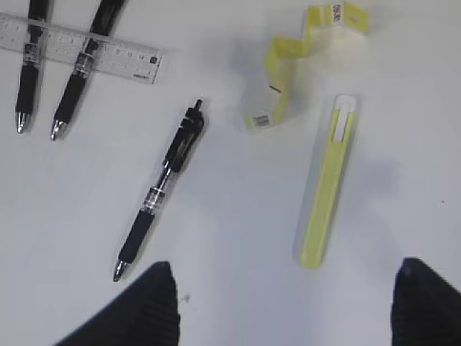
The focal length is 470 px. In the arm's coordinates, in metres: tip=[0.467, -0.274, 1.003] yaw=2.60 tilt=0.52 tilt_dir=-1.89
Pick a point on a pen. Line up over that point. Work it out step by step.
Pen: at (192, 125)
Where the gripper would land: (314, 234)
Gap right in the picture ≈ -0.091 m
Gap up in the picture ≈ 0.081 m
Picture right, in the arm's axes = (cos(yaw), sin(yaw)) = (cos(2.60), sin(2.60)) = (-0.857, 0.516)
Picture up, in the arm's axes = (-sin(yaw), cos(yaw)) = (-0.516, -0.857)
Move = gap right × picture right + gap up × picture up = -0.091 × (-0.857, 0.516) + 0.081 × (-0.516, -0.857) = (0.036, -0.116) m
New position = tip + move = (0.467, -0.274) + (0.036, -0.116) = (0.503, -0.390) m
Length of the move = √(0.036² + (-0.116)²) = 0.121 m
Lined up before the move (within 0.02 m)? 0.121 ≥ 0.02, so no
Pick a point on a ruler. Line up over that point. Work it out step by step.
Ruler: at (128, 59)
Where the gripper would land: (314, 234)
Gap right in the picture ≈ -0.143 m
Gap up in the picture ≈ 0.135 m
Picture right, in the arm's axes = (cos(yaw), sin(yaw)) = (cos(2.60), sin(2.60)) = (-0.857, 0.516)
Picture up, in the arm's axes = (-sin(yaw), cos(yaw)) = (-0.516, -0.857)
Move = gap right × picture right + gap up × picture up = -0.143 × (-0.857, 0.516) + 0.135 × (-0.516, -0.857) = (0.053, -0.189) m
New position = tip + move = (0.467, -0.274) + (0.053, -0.189) = (0.520, -0.463) m
Length of the move = √(0.053² + (-0.189)²) = 0.196 m
Lined up before the move (within 0.02 m)? 0.196 ≥ 0.02, so no
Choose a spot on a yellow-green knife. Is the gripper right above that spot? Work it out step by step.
Yellow-green knife: at (343, 116)
Where the gripper would land: (314, 234)
Gap right in the picture ≈ 0.022 m
Gap up in the picture ≈ 0.084 m
Picture right, in the arm's axes = (cos(yaw), sin(yaw)) = (cos(2.60), sin(2.60)) = (-0.857, 0.516)
Picture up, in the arm's axes = (-sin(yaw), cos(yaw)) = (-0.516, -0.857)
Move = gap right × picture right + gap up × picture up = 0.022 × (-0.857, 0.516) + 0.084 × (-0.516, -0.857) = (-0.062, -0.061) m
New position = tip + move = (0.467, -0.274) + (-0.062, -0.061) = (0.405, -0.335) m
Length of the move = √((-0.062)² + (-0.061)²) = 0.087 m
Lined up (within 0.02 m)? 0.087 ≥ 0.02, so no
